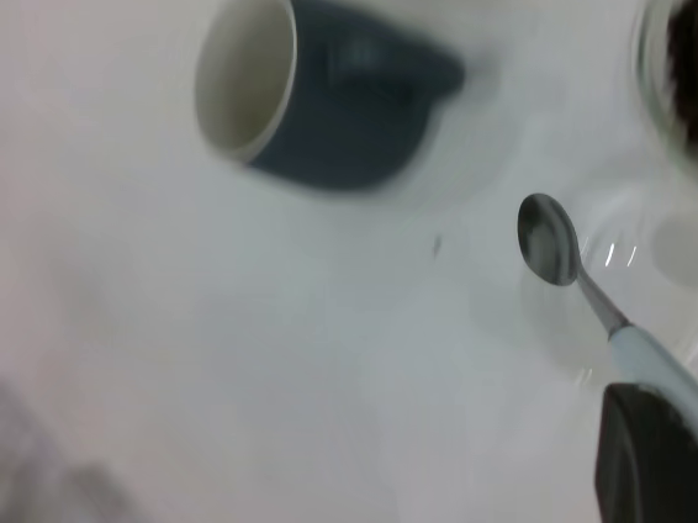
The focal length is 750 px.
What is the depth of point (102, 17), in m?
0.617
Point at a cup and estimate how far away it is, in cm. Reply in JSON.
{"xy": [316, 94], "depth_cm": 31.2}
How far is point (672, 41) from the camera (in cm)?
22.0
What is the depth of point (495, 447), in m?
0.328
